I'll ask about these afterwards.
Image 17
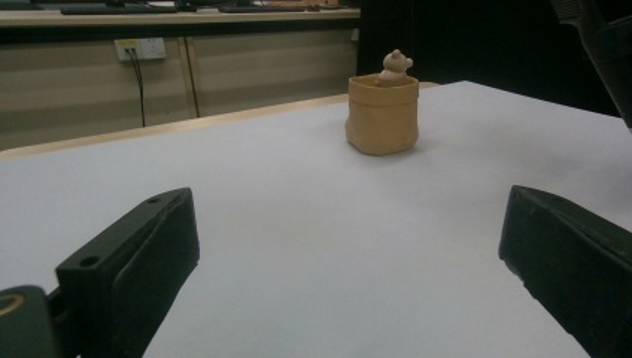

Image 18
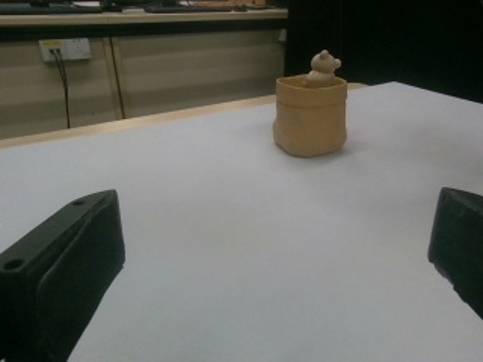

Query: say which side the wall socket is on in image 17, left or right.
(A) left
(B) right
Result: A
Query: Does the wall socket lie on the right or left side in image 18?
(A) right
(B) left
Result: B
